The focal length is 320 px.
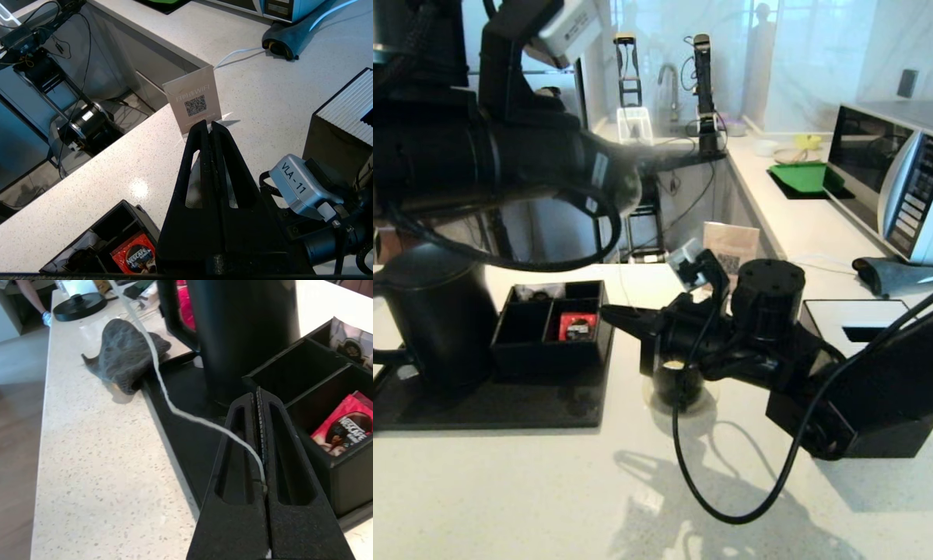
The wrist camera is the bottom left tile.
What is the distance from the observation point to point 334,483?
0.22m

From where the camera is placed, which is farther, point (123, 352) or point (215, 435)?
point (123, 352)

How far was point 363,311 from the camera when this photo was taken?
1.688ft

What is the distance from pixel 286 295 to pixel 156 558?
0.923 ft

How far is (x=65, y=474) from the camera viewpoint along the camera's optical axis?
0.41 m

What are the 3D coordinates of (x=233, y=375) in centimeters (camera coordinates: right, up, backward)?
(5.6, 5.2, -37.1)

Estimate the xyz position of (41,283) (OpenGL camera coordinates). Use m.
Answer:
(-1.470, 1.401, -3.483)

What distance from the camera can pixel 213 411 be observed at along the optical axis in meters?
0.41

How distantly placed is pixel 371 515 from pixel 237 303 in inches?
9.10

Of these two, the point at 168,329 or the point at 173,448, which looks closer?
the point at 173,448

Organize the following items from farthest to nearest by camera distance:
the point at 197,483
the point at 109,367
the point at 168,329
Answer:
the point at 109,367 > the point at 168,329 > the point at 197,483

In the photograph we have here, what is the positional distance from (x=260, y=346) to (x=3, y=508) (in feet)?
5.67

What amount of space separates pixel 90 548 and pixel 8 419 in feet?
7.60

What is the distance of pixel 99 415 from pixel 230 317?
25.2 cm

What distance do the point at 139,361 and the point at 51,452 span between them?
0.18 meters

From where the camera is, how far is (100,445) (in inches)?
16.94

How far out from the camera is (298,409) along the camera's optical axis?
28.2 centimetres

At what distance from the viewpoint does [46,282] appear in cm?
348.8

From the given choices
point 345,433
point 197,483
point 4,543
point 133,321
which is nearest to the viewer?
point 345,433

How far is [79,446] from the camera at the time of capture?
0.44 m

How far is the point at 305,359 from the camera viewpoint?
0.35m

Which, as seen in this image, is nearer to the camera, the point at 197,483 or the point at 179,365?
the point at 197,483

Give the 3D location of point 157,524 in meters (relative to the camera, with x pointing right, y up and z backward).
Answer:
(-0.026, -0.098, -0.311)
